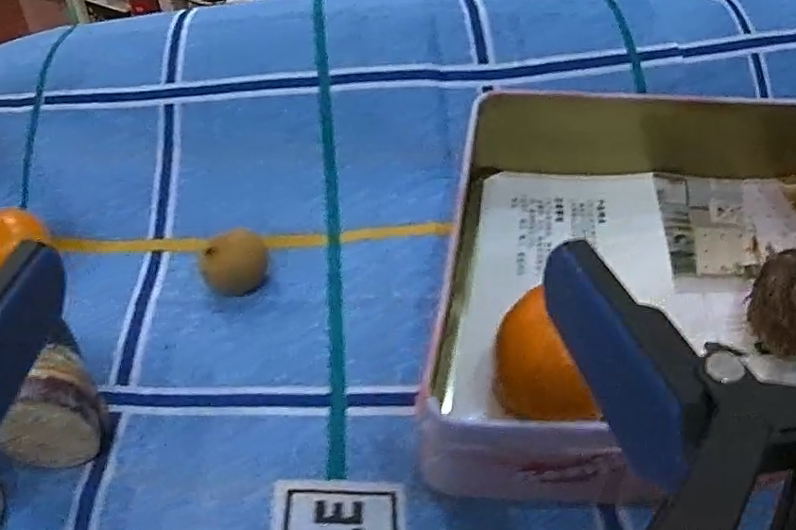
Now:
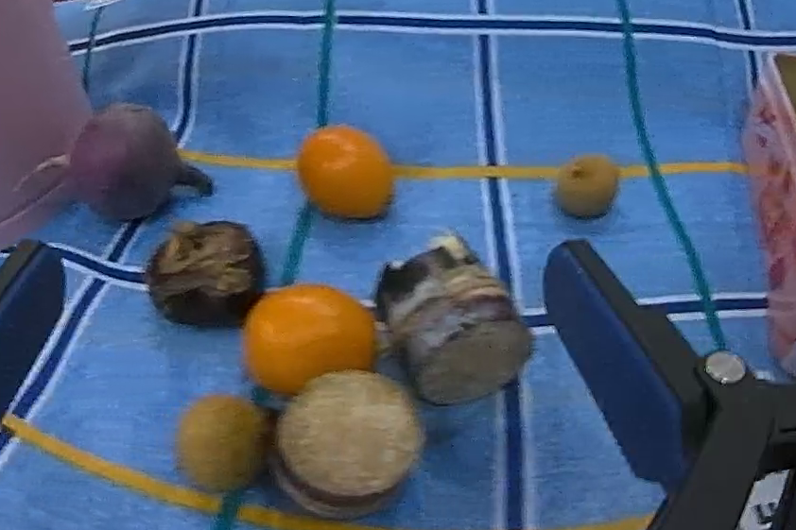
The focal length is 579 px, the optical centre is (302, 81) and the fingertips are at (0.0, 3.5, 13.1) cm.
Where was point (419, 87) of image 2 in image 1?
[107, 161]
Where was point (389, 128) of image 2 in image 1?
[75, 205]
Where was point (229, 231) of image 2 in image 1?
out of view
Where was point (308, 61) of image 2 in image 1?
[19, 143]
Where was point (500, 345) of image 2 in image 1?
[54, 422]
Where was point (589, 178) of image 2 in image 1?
[218, 256]
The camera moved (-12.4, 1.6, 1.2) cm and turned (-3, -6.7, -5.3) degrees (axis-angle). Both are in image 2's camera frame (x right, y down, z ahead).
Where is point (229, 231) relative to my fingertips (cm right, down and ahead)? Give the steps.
In image 1: out of view, so can't triangulate
Depth ≈ 19.9 cm
Right of the camera ≈ -2.6 cm
Down from the camera ≈ 5.3 cm
Offset = (right, down, depth) - fingertips = (-2.6, 5.3, 19.9) - (0.0, 3.5, 13.1) = (-2.6, 1.8, 6.8) cm
Would closing now pinch that exact spot? no
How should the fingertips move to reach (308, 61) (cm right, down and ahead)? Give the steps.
In image 1: (19, 143)
Lens distortion: too large to triangulate
Depth ≈ 29.2 cm
Right of the camera = (x - centre x) * depth / focal length = (308 - 302) * 29.2 / 579 = 0.3 cm
Down from the camera = (y - centre y) * depth / focal length = (61 - 81) * 29.2 / 579 = -1.0 cm
Offset = (right, down, depth) - fingertips = (0.3, -1.0, 29.2) - (0.0, 3.5, 13.1) = (0.3, -4.5, 16.1) cm
Would closing now pinch that exact spot? no
